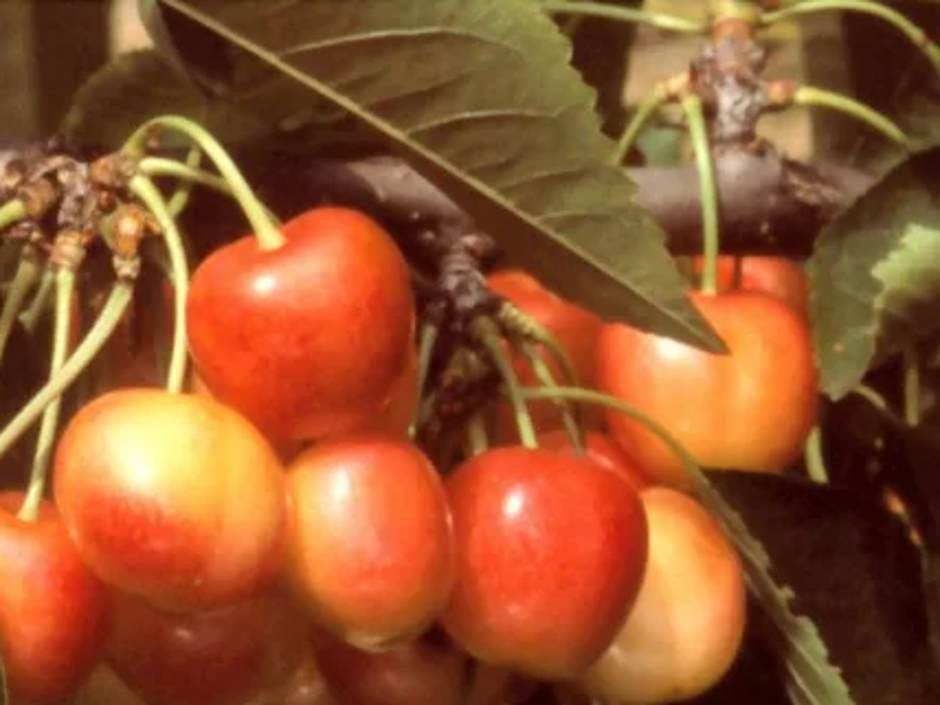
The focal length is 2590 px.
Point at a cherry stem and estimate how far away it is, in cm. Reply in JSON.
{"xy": [53, 405], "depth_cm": 25.9}
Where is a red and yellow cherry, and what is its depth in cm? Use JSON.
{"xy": [304, 323], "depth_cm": 24.4}
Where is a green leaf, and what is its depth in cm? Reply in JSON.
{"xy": [815, 703], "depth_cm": 29.1}
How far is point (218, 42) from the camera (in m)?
0.253
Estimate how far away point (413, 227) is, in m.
0.294
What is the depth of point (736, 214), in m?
0.310
